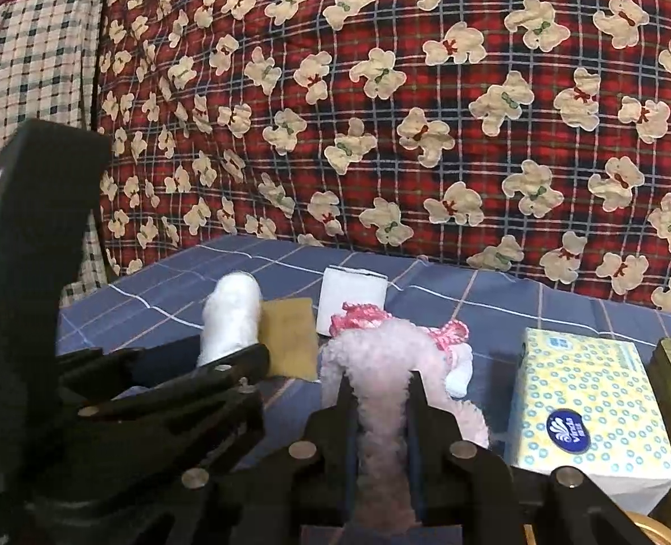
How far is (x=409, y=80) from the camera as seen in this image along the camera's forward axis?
0.373 m

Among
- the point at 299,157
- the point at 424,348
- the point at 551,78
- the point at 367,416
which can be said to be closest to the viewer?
the point at 367,416

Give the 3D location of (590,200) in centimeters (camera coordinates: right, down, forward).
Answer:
(30.1, -9.2, 33.1)

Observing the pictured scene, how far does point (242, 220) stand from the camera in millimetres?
637

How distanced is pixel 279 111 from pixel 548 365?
0.471 metres

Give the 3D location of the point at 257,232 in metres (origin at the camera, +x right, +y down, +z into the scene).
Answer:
(-0.143, -0.073, 0.628)

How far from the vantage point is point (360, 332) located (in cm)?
12.7

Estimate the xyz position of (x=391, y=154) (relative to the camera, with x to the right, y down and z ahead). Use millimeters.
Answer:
(69, -153, 430)

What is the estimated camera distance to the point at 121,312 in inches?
14.21

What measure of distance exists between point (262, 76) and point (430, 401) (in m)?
0.520

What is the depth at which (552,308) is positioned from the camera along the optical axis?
342mm

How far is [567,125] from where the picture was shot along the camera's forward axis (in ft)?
1.016

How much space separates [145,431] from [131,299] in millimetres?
382

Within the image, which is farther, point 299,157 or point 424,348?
point 299,157

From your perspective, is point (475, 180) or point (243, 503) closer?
point (243, 503)

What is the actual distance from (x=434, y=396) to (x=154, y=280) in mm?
445

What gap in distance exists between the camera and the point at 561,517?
0.153ft

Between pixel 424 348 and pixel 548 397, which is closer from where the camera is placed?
pixel 424 348

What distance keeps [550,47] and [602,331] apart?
0.326 m

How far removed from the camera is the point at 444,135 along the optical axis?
387 mm

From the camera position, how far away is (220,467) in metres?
0.082

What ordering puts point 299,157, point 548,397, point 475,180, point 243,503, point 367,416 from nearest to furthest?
point 243,503
point 367,416
point 548,397
point 475,180
point 299,157

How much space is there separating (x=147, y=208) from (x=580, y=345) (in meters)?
0.855
